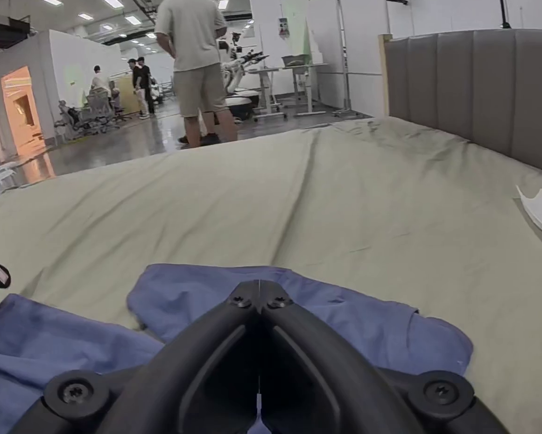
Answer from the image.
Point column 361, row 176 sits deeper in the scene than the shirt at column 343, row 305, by 30.0 cm.
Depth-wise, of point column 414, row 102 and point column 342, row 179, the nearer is point column 342, row 179.
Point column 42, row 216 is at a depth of 56.1 cm.
